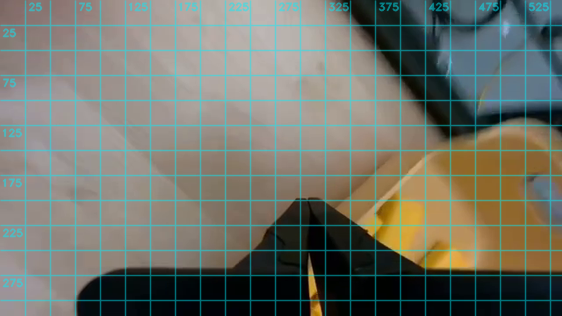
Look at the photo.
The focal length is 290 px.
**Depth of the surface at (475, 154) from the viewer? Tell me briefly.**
Roughly 17.1 cm.

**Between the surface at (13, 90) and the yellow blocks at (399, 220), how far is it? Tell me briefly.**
~22.9 cm

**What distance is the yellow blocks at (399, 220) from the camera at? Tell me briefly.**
It's 17.6 cm away.

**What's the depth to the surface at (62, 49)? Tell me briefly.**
Estimated at 15.1 cm.

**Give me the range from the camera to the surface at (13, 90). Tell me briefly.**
14.8 cm, roughly.

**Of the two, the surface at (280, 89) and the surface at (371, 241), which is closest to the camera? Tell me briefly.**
The surface at (371, 241) is in front.

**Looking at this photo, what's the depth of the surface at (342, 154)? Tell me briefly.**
Approximately 18.5 cm.

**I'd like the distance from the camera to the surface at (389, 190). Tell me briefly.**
Maybe 14.3 cm.

